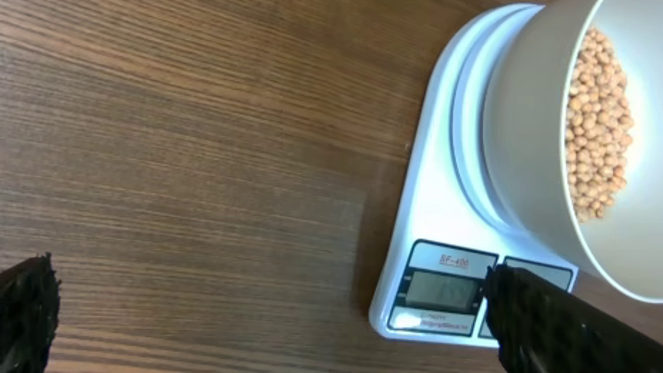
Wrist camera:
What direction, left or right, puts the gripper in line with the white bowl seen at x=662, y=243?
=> Right, as far as I can tell.
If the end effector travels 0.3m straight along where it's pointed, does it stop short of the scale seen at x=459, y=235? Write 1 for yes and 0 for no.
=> 0
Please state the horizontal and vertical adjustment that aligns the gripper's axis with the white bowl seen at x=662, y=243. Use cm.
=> The sideways and vertical offset from the gripper's axis to the white bowl seen at x=662, y=243 is 20.9cm to the right and 9.9cm down.
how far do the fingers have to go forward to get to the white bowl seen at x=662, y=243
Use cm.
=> Around 12.8cm forward.
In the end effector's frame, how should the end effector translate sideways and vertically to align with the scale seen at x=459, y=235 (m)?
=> In the tool frame, pointing the fingers straight at the scale seen at x=459, y=235 calls for a shift of 0.103m to the right and 0.106m down.
